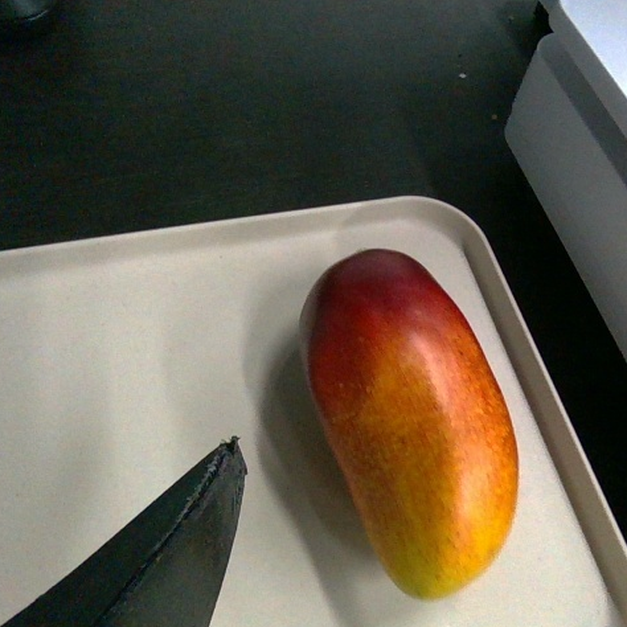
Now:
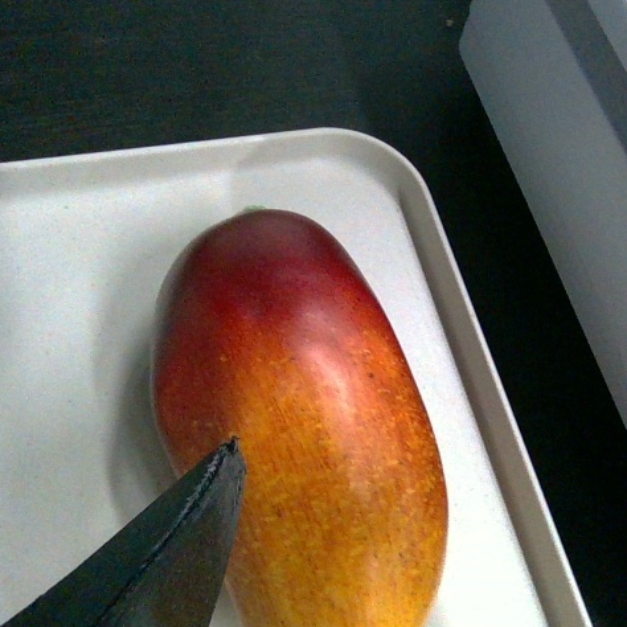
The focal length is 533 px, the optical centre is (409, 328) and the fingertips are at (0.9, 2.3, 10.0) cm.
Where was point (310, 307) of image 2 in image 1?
[416, 307]
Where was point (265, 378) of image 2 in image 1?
[391, 351]
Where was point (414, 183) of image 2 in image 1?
[475, 233]
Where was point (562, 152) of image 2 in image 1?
[590, 206]
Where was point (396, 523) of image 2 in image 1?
[483, 452]
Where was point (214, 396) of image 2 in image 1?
[355, 365]
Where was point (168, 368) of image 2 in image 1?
[320, 350]
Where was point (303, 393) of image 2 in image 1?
[417, 361]
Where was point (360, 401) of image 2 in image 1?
[455, 368]
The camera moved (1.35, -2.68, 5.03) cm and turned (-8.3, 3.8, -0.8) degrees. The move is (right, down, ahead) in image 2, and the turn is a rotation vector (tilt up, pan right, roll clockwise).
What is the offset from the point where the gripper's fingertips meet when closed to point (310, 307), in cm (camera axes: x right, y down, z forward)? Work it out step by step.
In image 1: (416, 307)
Lens distortion: small
Corrected for the turn = (416, 307) rotated by (8.3, -3.8, 0.8) degrees = (381, 228)
Shift in y = 228 - 307 = -79 px
Pixels from centre = 228 - 328 = -100 px
Depth = (focal length * move down - pixels from centre * move ahead) / shift = (533 * (-2.68) - (-100) * 5.03) / (-79) = (-1428.44 - (-503)) / (-79) = -925.44 / (-79) = 11.7 cm
Right of the camera = (x - centre x) * depth / focal length = (310 - 409) * 11.7 / 533 = -2.2 cm
Down from the camera = (y - centre y) * depth / focal length = (307 - 328) * 11.7 / 533 = -0.5 cm
From the fingertips = (right, down, depth) - fingertips = (-2.2, -0.5, 11.7) - (0.9, 2.3, 10.0) = (-3.1, -2.8, 1.7) cm
Between the fingers? no
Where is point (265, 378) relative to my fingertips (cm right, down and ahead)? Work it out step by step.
In image 1: (391, 351)
Lens distortion: small
Corrected for the turn = (391, 351) rotated by (8.3, -3.8, 0.8) degrees = (355, 273)
Shift in y = 273 - 378 = -105 px
Pixels from centre = 273 - 328 = -55 px
Depth = (focal length * move down - pixels from centre * move ahead) / shift = (533 * (-2.68) - (-55) * 5.03) / (-105) = (-1428.44 - (-276.65)) / (-105) = -1151.79 / (-105) = 11.0 cm
Right of the camera = (x - centre x) * depth / focal length = (265 - 409) * 11.0 / 533 = -3.0 cm
Down from the camera = (y - centre y) * depth / focal length = (378 - 328) * 11.0 / 533 = 1.0 cm
From the fingertips = (right, down, depth) - fingertips = (-3.0, 1.0, 11.0) - (0.9, 2.3, 10.0) = (-3.9, -1.3, 1.0) cm
Between the fingers? maybe
